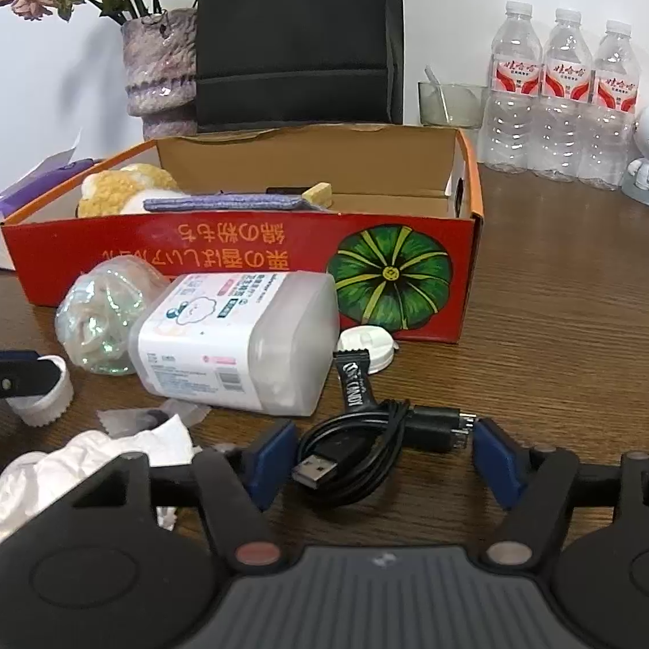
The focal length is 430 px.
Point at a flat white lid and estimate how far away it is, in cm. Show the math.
Location: (367, 344)
Edges: (346, 329), (391, 362)
Span in pixels = √((391 - 346)² + (362 - 329)²) = 56 px
True span ≈ 2.8 cm
Depth = focal length × true span / span in pixels = 430 × 2.8 / 56 = 21.5 cm
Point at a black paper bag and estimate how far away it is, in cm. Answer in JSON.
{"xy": [298, 22], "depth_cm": 39.0}
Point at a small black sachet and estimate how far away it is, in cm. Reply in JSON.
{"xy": [353, 379], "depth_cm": 18.2}
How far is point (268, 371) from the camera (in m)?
0.153
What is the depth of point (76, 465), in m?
0.115
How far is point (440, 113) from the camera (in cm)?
47.3
